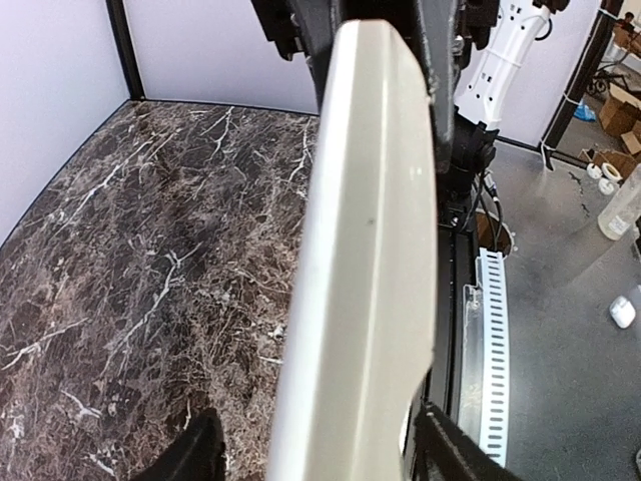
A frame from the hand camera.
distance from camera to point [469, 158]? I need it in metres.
~0.441 metres
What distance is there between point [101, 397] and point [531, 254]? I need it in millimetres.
~641 millimetres
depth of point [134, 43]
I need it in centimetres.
~68.3 centimetres
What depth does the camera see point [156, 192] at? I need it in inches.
~20.8 inches
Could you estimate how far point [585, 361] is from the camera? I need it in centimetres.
~36.1 centimetres
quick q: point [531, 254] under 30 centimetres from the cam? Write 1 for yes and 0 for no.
0
